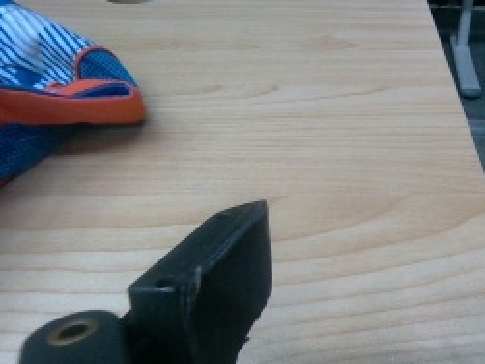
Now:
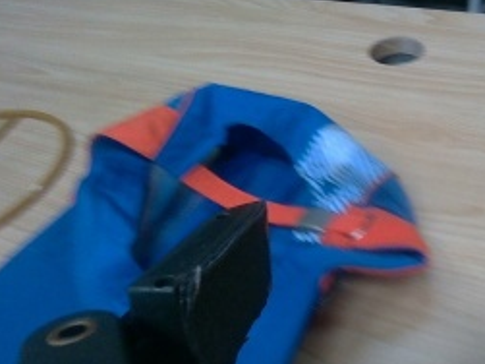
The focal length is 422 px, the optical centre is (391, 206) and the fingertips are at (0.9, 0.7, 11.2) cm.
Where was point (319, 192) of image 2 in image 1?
[13, 82]
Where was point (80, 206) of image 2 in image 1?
out of view
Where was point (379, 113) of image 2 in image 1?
[112, 36]
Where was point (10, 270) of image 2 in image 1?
out of view
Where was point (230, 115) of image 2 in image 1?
out of view
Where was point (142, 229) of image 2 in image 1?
out of view
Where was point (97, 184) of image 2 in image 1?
out of view
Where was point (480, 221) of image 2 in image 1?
[219, 94]
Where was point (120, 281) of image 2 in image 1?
out of view
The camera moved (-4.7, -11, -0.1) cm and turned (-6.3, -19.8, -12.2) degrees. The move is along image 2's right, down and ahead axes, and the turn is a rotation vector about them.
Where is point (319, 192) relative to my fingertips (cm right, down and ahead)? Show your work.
Match in image 1: (13, 82)
Lens distortion: small
With the camera's turn undone = (13, 82) rotated by (6.3, 19.8, 12.2) degrees = (241, 7)
Parallax in y = 7 - 192 = -185 px
Pixels from centre = 7 - 206 = -199 px
Depth = (focal length × move down - pixels from centre × move ahead) / parallax = (422 × (-11) - (-199) × (-0.1)) / (-185) = (-4642 - 19.9) / (-185) = -4661.9 / (-185) = 25.2 cm
Right of the camera = (x - centre x) × depth / focal length = (319 - 391) × 25.2 / 422 = -4.3 cm
Down from the camera = (y - centre y) × depth / focal length = (192 - 206) × 25.2 / 422 = -0.8 cm
From the fingertips = (right, down, depth) - fingertips = (-4.3, -0.8, 25.2) - (0.9, 0.7, 11.2) = (-5.2, -1.5, 14.0) cm
Between the fingers? no
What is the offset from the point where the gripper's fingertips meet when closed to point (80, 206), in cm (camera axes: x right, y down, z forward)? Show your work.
Match in image 1: out of view, so can't triangulate
Depth by eye ≈ 23.7 cm
Right of the camera ≈ -17.7 cm
Down from the camera ≈ 0.0 cm
From the fingertips = (right, down, depth) - fingertips = (-17.7, 0.0, 23.7) - (0.9, 0.7, 11.2) = (-18.6, -0.7, 12.5) cm
Between the fingers? no
